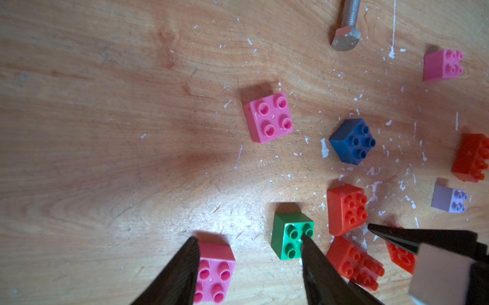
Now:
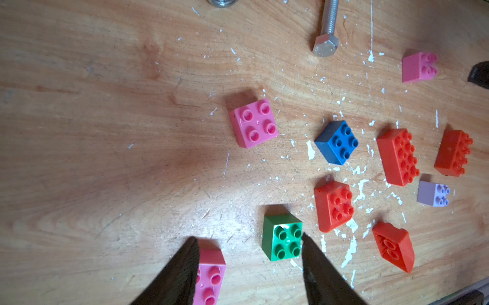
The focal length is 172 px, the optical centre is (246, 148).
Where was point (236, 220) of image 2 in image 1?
[246, 216]
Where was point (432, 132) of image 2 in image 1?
[451, 134]
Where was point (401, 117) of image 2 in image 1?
[419, 118]
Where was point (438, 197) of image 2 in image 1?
[454, 203]
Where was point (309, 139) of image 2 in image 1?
[324, 136]
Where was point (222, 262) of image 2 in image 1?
[231, 258]
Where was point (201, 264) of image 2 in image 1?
[210, 260]
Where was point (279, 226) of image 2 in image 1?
[290, 225]
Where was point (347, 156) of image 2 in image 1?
[363, 156]
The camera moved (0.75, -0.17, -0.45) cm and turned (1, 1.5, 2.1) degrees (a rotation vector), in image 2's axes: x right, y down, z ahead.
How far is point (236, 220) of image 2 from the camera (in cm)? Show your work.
In image 1: (246, 216)
Lens distortion: small
With the camera's turn undone = (246, 216) rotated by (-1, -1.5, -2.1) degrees = (244, 220)
Parallax in x = 244 - 236 = 8 px, too small to triangulate
Estimated depth ≈ 15.8 cm
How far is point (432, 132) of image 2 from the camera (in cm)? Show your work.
In image 1: (451, 134)
Lens distortion: small
With the camera's turn undone = (451, 134) rotated by (-1, -1.5, -2.1) degrees = (440, 130)
Parallax in x = 440 - 432 = 8 px, too small to triangulate
Estimated depth ≈ 27.2 cm
